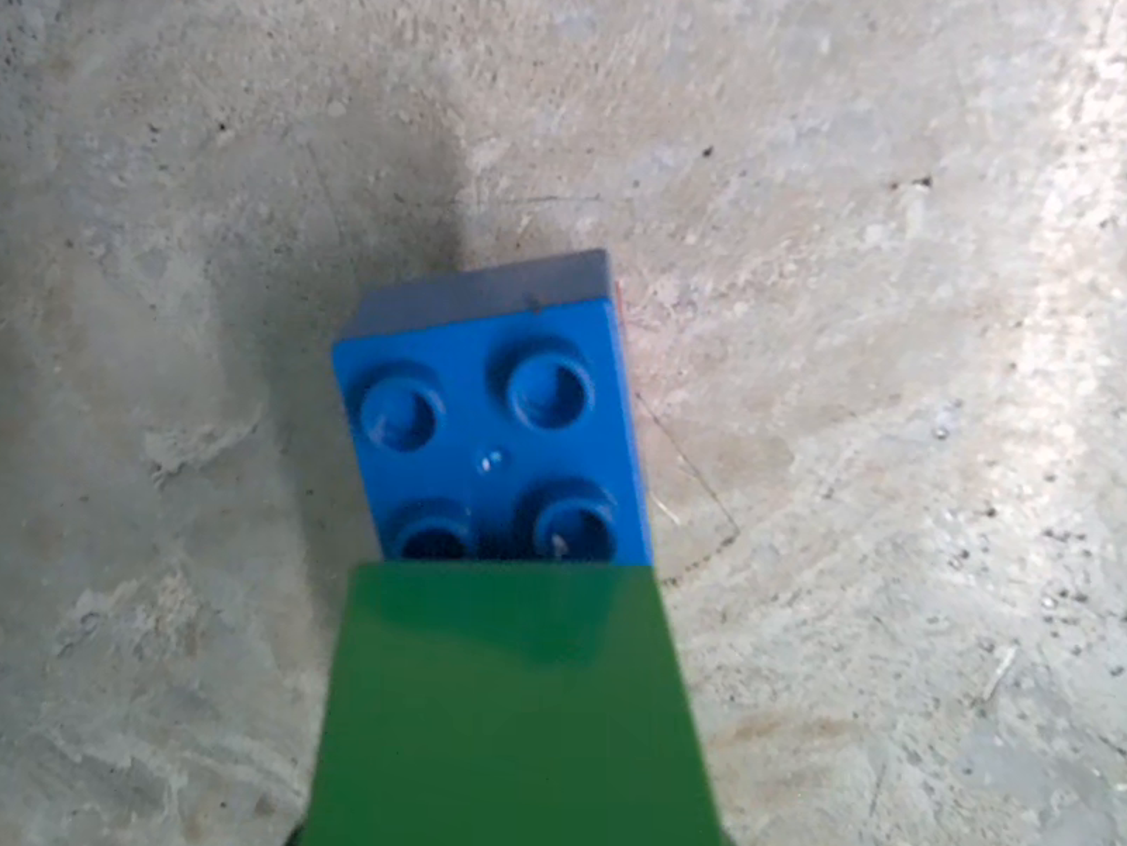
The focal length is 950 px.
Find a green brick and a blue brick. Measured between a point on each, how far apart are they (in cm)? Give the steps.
Green brick: at (512, 770), depth ≈ 7.3 cm
Blue brick: at (490, 434), depth ≈ 10.6 cm
Gap across the image ≈ 2.0 cm
Depth gap = 10.6 - 7.3 = 3.3 cm
Distance = √(gap across the image² + depth gap²) = √(2.0² + 3.3²) = 3.9 cm
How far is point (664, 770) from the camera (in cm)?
7.3
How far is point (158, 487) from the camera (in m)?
0.18
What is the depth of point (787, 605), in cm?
17.8
